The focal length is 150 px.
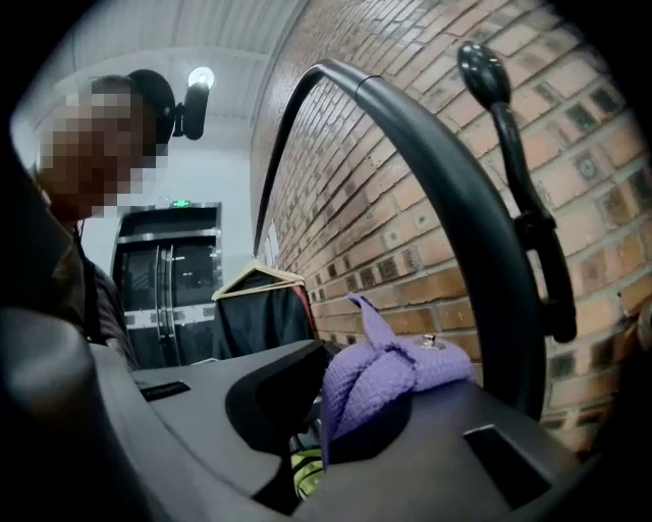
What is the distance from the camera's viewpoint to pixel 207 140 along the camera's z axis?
8.567 ft

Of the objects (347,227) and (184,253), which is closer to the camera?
(347,227)

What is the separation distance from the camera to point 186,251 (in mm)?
1944

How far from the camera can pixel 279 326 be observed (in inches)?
25.30

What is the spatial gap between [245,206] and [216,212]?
0.516m

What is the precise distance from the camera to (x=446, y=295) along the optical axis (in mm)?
228

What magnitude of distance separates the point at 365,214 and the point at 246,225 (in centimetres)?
258.9

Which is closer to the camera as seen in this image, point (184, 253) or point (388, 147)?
point (388, 147)

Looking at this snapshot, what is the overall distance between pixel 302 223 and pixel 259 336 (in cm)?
54.7

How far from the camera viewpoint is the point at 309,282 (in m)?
0.691

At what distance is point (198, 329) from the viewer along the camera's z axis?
5.584 ft

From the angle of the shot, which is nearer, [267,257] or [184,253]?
[267,257]

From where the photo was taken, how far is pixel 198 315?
5.802 ft

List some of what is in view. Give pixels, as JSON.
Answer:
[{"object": "black hook", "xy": [487, 70]}, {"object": "wooden hanger", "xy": [256, 273]}]

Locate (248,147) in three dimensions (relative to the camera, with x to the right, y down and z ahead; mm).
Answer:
(-1909, -2739, 3001)

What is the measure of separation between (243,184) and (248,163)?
25.97 inches

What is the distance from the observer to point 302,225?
0.705m

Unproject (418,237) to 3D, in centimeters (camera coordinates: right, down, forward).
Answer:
(17.5, -4.5, 27.0)
